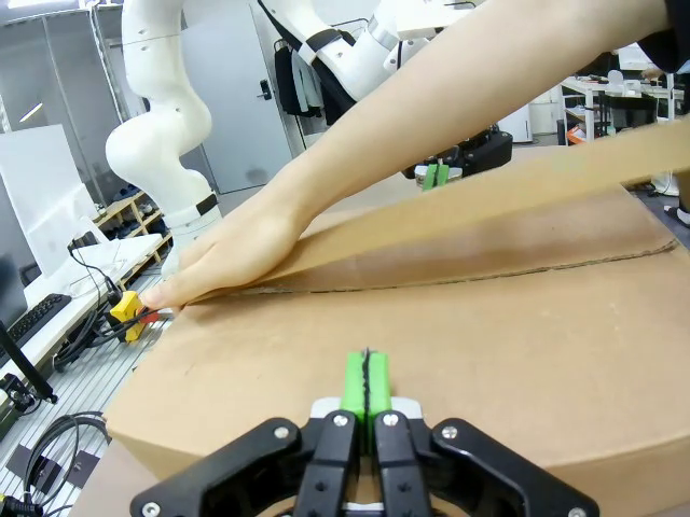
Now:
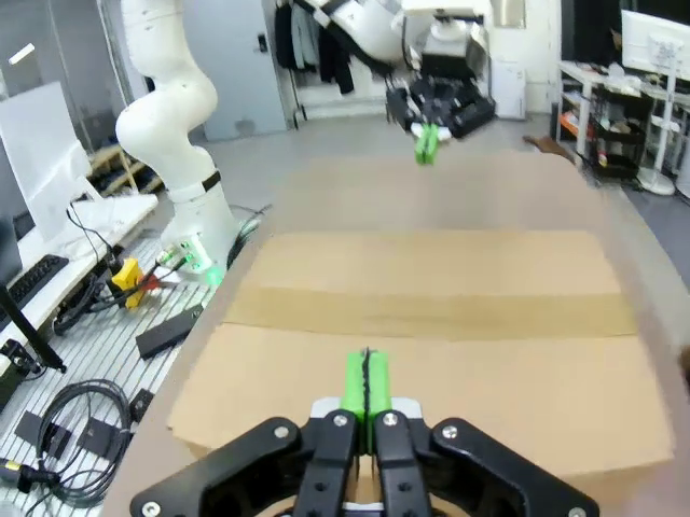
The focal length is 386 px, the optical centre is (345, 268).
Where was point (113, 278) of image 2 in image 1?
[112, 310]
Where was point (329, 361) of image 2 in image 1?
[304, 338]
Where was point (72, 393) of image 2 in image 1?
[65, 425]
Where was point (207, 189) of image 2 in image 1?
[203, 212]
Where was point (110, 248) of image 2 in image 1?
[112, 284]
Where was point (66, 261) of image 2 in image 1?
[69, 298]
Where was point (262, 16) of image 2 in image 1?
[263, 61]
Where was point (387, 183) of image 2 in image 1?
[389, 189]
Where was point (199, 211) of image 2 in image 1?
[197, 236]
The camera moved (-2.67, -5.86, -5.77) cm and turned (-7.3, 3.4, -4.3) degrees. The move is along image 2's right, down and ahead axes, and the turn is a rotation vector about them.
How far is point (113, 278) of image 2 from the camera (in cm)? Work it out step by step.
In image 1: (112, 310)
Lens distortion: too large to triangulate
Depth by eye ≈ 70.4 cm
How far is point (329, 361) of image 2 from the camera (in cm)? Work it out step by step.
In image 1: (304, 338)
Lens distortion: small
Corrected for the turn = (304, 338) rotated by (7.3, -3.4, 4.3) degrees = (278, 284)
Parallax in y = 284 - 361 = -77 px
Pixels from centre = 284 - 268 = 16 px
Depth = (focal length * move down - pixels from centre * move ahead) / parallax = (386 * (-5.86) - 16 * (-5.77)) / (-77) = (-2261.96 - (-92.32)) / (-77) = -2169.64 / (-77) = 28.2 cm
